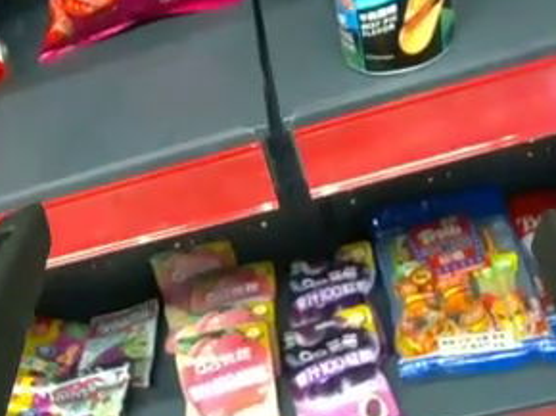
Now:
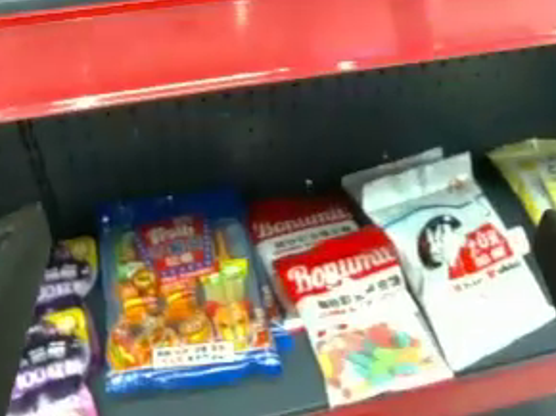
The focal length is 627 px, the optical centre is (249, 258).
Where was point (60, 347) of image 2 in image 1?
[352, 339]
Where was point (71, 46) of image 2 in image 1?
[429, 121]
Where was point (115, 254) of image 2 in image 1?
[392, 255]
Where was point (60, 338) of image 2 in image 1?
[351, 331]
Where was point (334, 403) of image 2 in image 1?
out of view
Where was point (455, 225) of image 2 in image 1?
out of view
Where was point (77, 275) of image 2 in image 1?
[358, 275]
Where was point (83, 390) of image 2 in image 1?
[378, 375]
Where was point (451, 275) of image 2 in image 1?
out of view
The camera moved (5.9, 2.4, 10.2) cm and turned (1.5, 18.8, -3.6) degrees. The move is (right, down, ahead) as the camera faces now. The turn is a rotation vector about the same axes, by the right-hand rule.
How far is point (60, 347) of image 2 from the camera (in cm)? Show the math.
Same point in image 1: (352, 339)
Lens distortion: small
With the camera's turn undone = (352, 339) rotated by (-1.5, -18.8, 3.6) degrees = (139, 356)
Disparity in x = 139 − 60 = 79 px
Pixels from centre = 139 − 249 = -110 px
Depth = (focal length × move right − pixels from centre × move ahead) / disparity = (627 × 5.9 − (-110) × 10.2) / 79 = (3699.3 − (-1122)) / 79 = 4821.3 / 79 = 61.0 cm
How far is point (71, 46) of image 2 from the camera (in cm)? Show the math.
Same point in image 1: (429, 121)
Lens distortion: small
With the camera's turn undone = (429, 121) rotated by (-1.5, -18.8, 3.6) degrees = (226, 148)
Disparity in x = 226 − 71 = 155 px
Pixels from centre = 226 − 249 = -23 px
Depth = (focal length × move right − pixels from centre × move ahead) / disparity = (627 × 5.9 − (-23) × 10.2) / 155 = (3699.3 − (-234.6)) / 155 = 3933.9 / 155 = 25.4 cm
